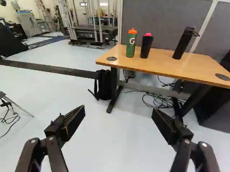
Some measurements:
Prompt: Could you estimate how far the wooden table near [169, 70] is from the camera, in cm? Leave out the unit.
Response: 62.4

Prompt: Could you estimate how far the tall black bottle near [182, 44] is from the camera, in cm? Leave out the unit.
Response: 70.5

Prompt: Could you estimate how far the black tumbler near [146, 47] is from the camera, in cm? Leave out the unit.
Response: 71.2

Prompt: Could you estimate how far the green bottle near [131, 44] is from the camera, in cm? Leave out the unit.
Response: 71.3

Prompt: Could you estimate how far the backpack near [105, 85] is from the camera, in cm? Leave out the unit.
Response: 119.2

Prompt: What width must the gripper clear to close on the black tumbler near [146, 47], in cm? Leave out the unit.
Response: 7.7

